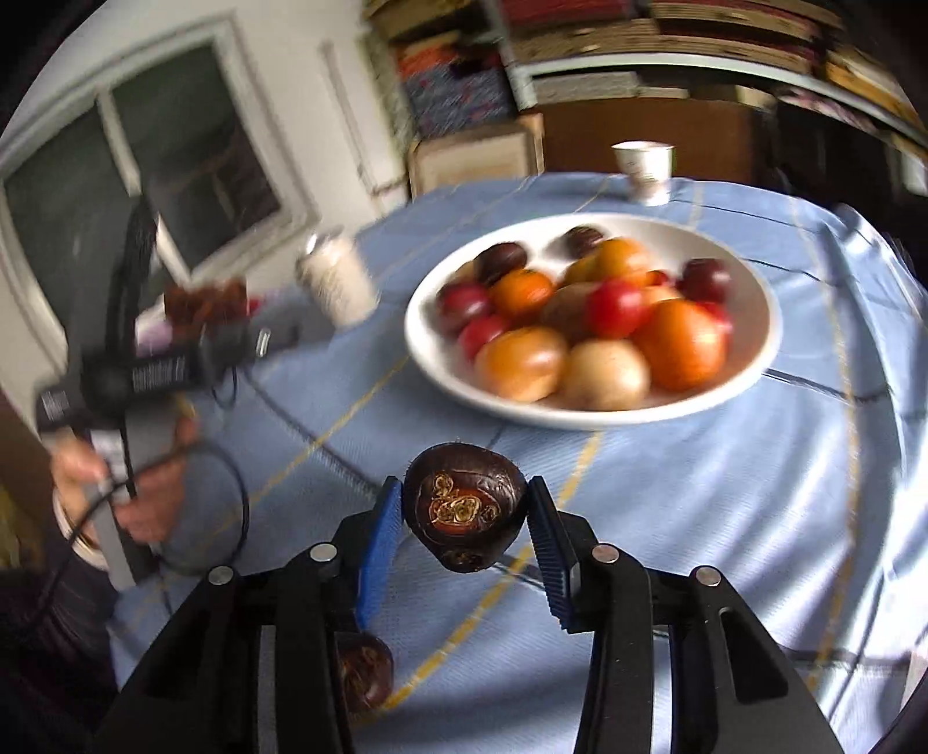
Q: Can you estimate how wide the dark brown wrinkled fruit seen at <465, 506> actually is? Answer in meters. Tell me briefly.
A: 0.043 m
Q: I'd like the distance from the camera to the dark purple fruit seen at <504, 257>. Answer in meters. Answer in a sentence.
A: It's about 0.226 m away.
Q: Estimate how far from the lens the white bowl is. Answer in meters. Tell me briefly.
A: 0.174 m from the camera.
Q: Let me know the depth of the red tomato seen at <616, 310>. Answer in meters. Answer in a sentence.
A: I'd estimate 0.153 m.
